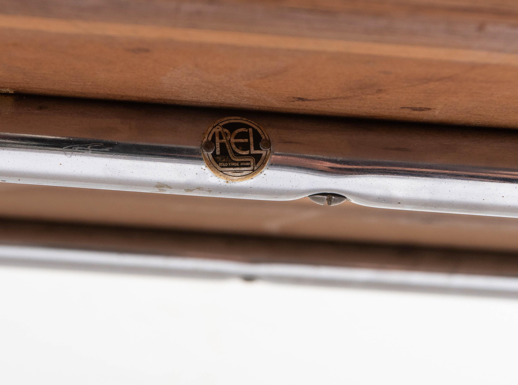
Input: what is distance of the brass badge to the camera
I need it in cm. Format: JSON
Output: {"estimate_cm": 18.6}
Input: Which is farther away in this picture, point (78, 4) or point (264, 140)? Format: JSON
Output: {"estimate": "point (264, 140)"}
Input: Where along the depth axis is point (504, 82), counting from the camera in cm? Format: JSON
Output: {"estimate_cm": 16.9}
